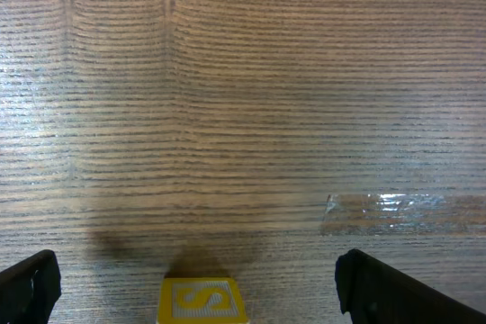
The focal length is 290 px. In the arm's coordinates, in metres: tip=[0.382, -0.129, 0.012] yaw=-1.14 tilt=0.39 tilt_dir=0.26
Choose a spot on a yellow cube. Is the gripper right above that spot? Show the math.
Yellow cube: pixel (202, 301)
Spot straight below the gripper: (196, 242)
Offset right in the picture ≈ 0.001 m
Offset up in the picture ≈ -0.016 m
Picture right, in the arm's axes = (cos(yaw), sin(yaw)) = (cos(-1.14), sin(-1.14)) = (0.418, -0.909)
Picture up, in the arm's axes = (-sin(yaw), cos(yaw)) = (0.909, 0.418)
Move = offset right × picture right + offset up × picture up = 0.001 × (0.418, -0.909) + (-0.016) × (0.909, 0.418) = (-0.014, -0.008) m
Target = tip + move = (0.382, -0.129) + (-0.014, -0.008) = (0.368, -0.137) m
Length of the move = √((-0.014)² + (-0.008)²) = 0.016 m
Lined up (within 0.02 m)? 0.016 < 0.02, so yes
